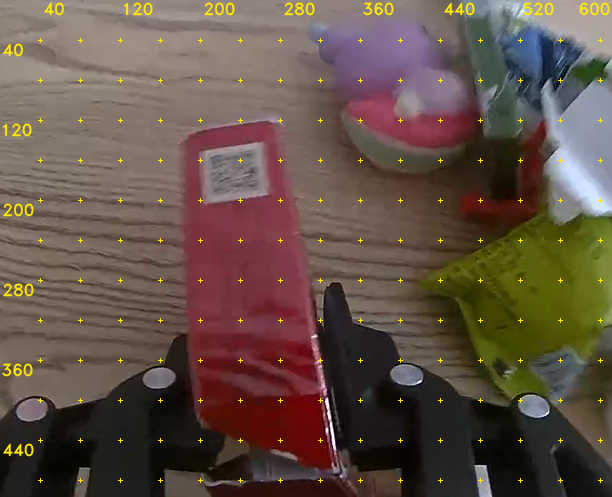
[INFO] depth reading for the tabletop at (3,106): 0.17m
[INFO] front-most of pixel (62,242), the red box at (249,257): The red box at (249,257)
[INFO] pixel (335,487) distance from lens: 0.07m
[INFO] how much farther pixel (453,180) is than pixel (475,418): 0.11m
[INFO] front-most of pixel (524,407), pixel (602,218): Pixel (524,407)
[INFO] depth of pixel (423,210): 0.18m
